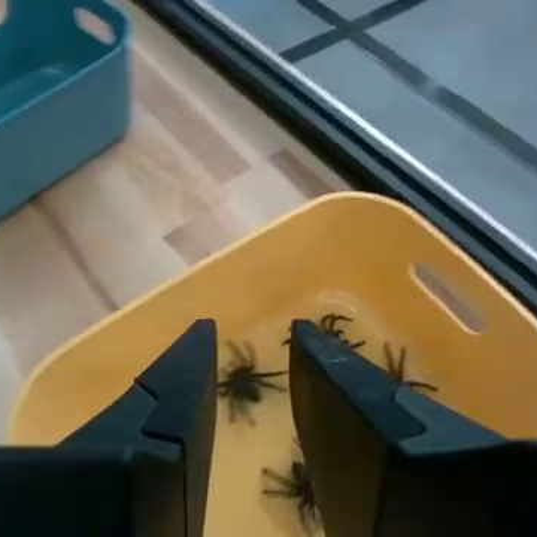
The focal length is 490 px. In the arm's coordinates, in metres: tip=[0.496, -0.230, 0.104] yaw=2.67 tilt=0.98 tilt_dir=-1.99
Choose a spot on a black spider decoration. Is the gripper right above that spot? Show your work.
Black spider decoration: pixel (294, 484)
Where the gripper would land: (258, 452)
Offset right in the image ≈ 0.012 m
Offset up in the image ≈ -0.011 m
Image right, in the arm's axes = (cos(yaw), sin(yaw)) = (cos(2.67), sin(2.67)) = (-0.891, 0.454)
Image up, in the arm's axes = (-sin(yaw), cos(yaw)) = (-0.454, -0.891)
Move = offset right * image right + offset up * image up = 0.012 * (-0.891, 0.454) + (-0.011) * (-0.454, -0.891) = (-0.006, 0.015) m
Target = tip + move = (0.496, -0.230) + (-0.006, 0.015) = (0.490, -0.215) m
Length of the move = sqrt((-0.006)^2 + 0.015^2) = 0.016 m
Lined up (within 0.02 m)? 0.016 < 0.02, so yes
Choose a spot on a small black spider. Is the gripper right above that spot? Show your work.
Small black spider: pixel (240, 388)
Where the gripper would land: (258, 452)
Offset right in the image ≈ -0.007 m
Offset up in the image ≈ 0.025 m
Image right, in the arm's axes = (cos(yaw), sin(yaw)) = (cos(2.67), sin(2.67)) = (-0.891, 0.454)
Image up, in the arm's axes = (-sin(yaw), cos(yaw)) = (-0.454, -0.891)
Move = offset right * image right + offset up * image up = -0.007 * (-0.891, 0.454) + 0.025 * (-0.454, -0.891) = (-0.005, -0.025) m
Target = tip + move = (0.496, -0.230) + (-0.005, -0.025) = (0.491, -0.255) m
Length of the move = sqrt((-0.005)^2 + (-0.025)^2) = 0.025 m
Lined up (within 0.02 m)? 0.025 >= 0.02, so no
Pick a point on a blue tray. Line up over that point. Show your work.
Blue tray: pixel (35, 76)
Where the gripper would land: (258, 452)
Offset right in the image ≈ -0.130 m
Offset up in the image ≈ 0.222 m
Image right, in the arm's axes = (cos(yaw), sin(yaw)) = (cos(2.67), sin(2.67)) = (-0.891, 0.454)
Image up, in the arm's axes = (-sin(yaw), cos(yaw)) = (-0.454, -0.891)
Move = offset right * image right + offset up * image up = -0.130 * (-0.891, 0.454) + 0.222 * (-0.454, -0.891) = (0.015, -0.257) m
Target = tip + move = (0.496, -0.230) + (0.015, -0.257) = (0.511, -0.487) m
Length of the move = sqrt(0.015^2 + (-0.257)^2) = 0.257 m
Lined up to begin with (within 0.02 m)? 0.257 >= 0.02, so no
